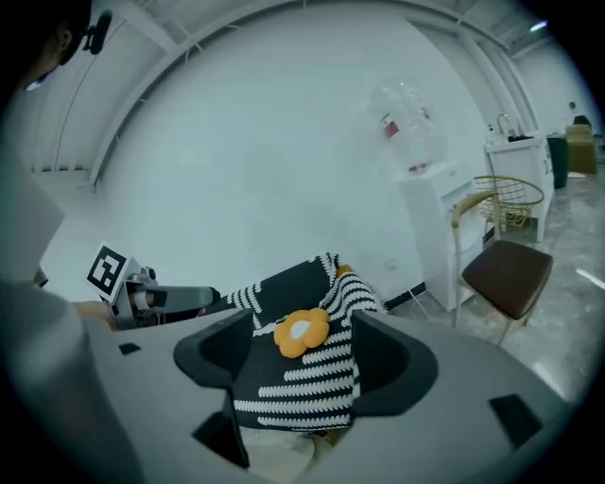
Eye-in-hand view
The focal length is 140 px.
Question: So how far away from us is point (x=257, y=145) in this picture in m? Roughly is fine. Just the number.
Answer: 0.73

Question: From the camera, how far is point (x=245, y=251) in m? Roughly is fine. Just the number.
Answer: 0.89

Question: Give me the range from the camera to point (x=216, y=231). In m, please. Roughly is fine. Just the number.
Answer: 0.87

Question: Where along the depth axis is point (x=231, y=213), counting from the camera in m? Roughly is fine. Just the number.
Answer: 0.84

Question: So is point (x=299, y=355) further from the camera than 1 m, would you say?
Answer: No

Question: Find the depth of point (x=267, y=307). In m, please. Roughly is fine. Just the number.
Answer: 0.86

